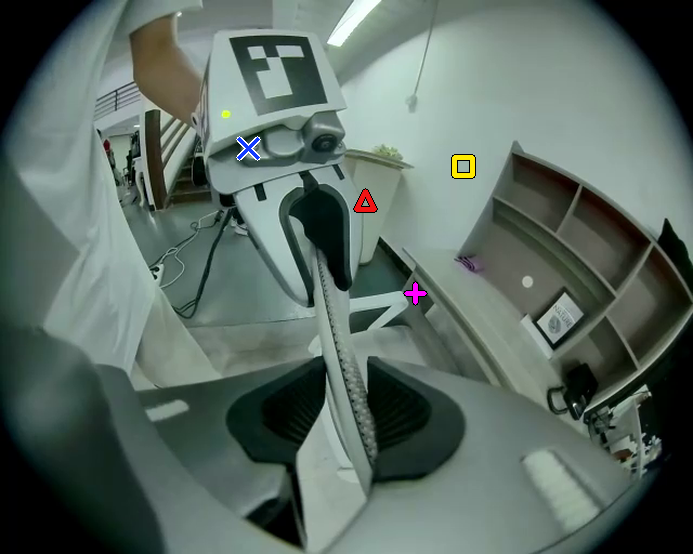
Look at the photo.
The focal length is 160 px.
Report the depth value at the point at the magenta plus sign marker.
76.8 centimeters
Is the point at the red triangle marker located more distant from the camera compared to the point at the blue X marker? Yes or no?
yes
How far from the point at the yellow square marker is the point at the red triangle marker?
62.1 centimeters
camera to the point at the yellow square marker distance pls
69.0 centimeters
